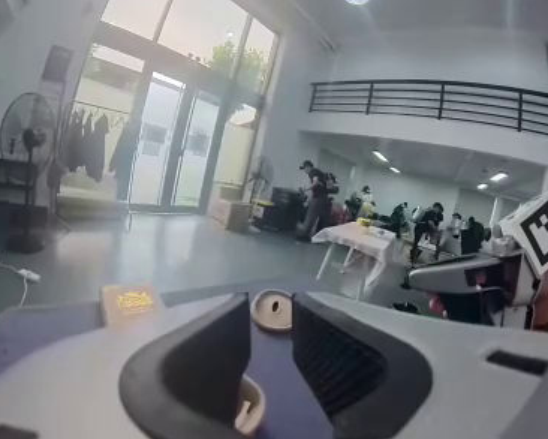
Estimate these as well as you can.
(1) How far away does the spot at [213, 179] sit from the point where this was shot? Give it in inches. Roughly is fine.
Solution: 177 in.
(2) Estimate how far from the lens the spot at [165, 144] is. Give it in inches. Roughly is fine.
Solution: 138 in.
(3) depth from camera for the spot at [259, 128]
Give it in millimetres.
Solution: 4818 mm.
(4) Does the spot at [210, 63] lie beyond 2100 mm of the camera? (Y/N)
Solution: Y.
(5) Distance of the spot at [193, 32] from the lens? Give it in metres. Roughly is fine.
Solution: 3.02 m.
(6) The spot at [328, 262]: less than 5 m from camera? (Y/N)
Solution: Y.
